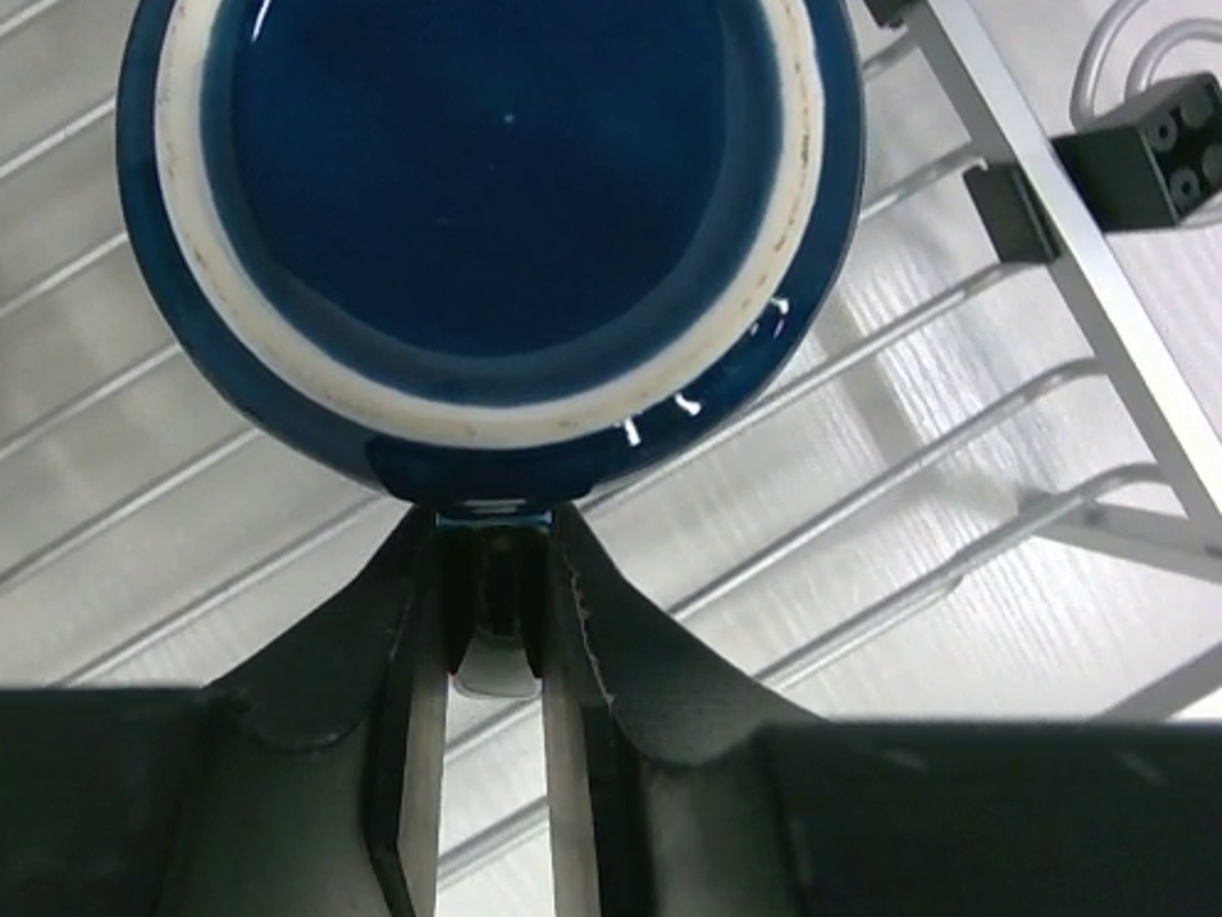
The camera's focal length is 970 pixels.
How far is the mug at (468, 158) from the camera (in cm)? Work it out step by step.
True size ≈ 7.7 cm
Opposite edges: (119, 158), (861, 158)
Apparent size = 861 − 119 = 742 px
Depth = focal length × true size / apparent size = 970 × 7.7 / 742 = 10.1 cm
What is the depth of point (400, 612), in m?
0.097
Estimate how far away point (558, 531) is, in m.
0.123
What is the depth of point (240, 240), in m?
0.100
